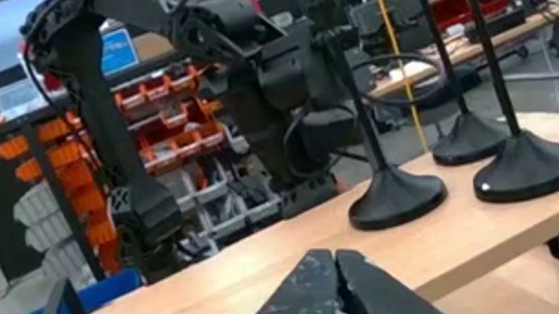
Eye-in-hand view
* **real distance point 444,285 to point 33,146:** 9.2 feet.
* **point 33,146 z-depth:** 9.2 feet.
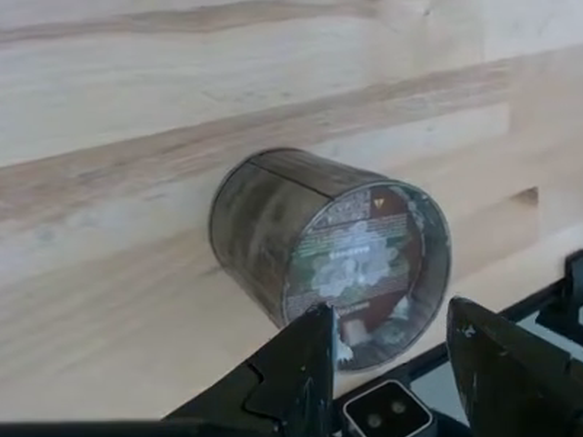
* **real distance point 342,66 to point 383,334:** 0.5 feet.
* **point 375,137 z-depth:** 0.9 feet.
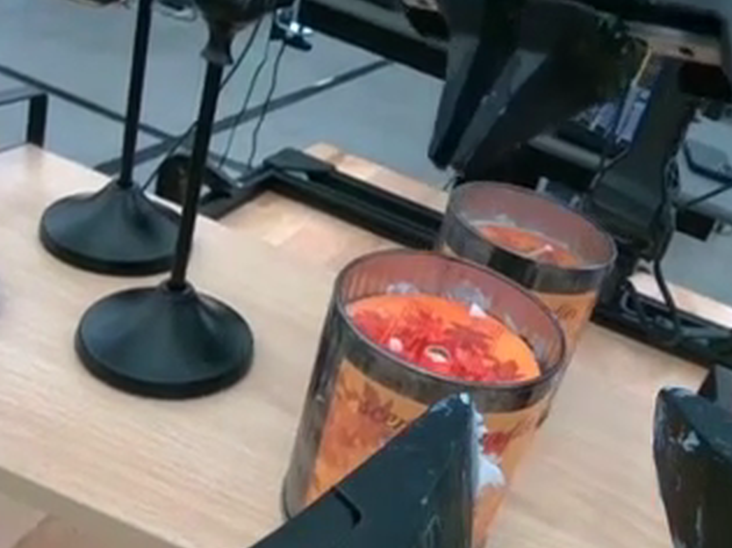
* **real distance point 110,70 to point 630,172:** 10.0 feet.
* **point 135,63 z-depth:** 1.2 feet.
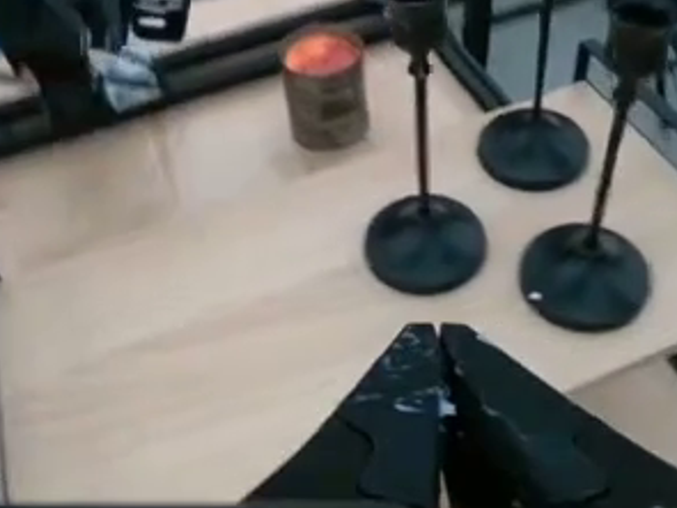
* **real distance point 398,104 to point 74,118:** 1.1 feet.
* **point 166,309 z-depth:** 1.3 feet.
